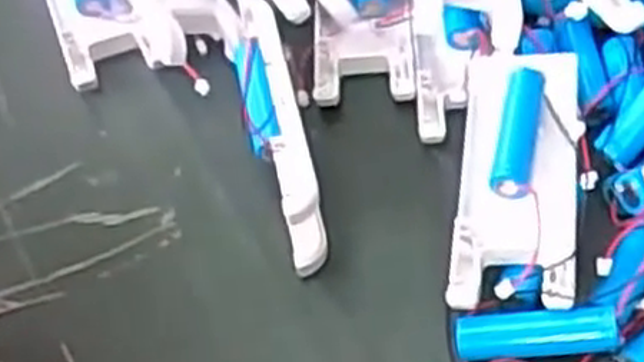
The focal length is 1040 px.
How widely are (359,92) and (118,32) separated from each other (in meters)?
0.104

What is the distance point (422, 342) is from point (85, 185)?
0.145 m

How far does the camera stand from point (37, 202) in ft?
1.290

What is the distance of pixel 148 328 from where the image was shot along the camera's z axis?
14.05 inches

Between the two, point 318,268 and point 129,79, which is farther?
point 129,79

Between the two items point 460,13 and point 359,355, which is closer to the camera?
point 359,355

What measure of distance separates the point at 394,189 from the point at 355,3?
0.297 ft

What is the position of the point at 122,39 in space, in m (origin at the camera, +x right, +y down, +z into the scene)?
(-0.081, -0.058, 0.433)

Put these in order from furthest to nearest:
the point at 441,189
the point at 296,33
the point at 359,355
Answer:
the point at 296,33, the point at 441,189, the point at 359,355

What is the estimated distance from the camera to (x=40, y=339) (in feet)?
1.171

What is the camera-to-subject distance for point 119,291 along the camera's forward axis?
367 mm

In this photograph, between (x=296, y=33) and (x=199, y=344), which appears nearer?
(x=199, y=344)

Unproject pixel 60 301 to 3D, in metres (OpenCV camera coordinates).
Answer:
(-0.090, 0.042, 0.365)

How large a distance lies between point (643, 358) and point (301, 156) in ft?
0.418

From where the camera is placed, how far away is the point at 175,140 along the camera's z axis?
0.403m

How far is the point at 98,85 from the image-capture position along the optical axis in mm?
422

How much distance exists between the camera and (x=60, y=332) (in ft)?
1.176

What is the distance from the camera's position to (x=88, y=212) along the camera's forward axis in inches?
15.28

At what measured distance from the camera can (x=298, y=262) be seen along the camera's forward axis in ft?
1.163

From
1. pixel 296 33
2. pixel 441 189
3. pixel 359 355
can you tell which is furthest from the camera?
pixel 296 33

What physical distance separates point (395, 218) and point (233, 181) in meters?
0.063

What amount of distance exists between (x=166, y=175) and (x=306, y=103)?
0.196 ft

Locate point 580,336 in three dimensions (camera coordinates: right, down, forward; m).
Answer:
(0.080, 0.048, 0.315)
